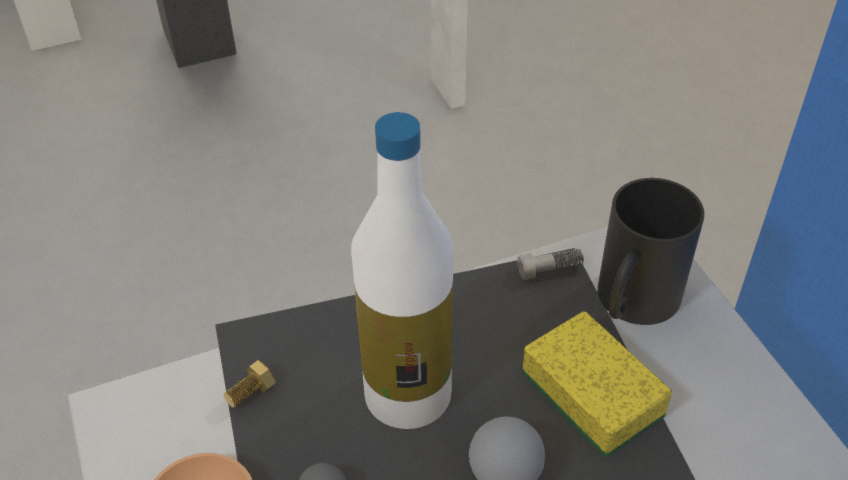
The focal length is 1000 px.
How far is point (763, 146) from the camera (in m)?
2.321
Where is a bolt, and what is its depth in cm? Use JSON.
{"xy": [547, 262], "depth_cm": 95.4}
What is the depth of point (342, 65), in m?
2.558
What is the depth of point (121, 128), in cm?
239.2
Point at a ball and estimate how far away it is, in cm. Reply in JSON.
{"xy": [507, 451], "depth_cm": 76.5}
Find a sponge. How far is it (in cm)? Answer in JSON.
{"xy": [596, 383], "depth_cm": 83.2}
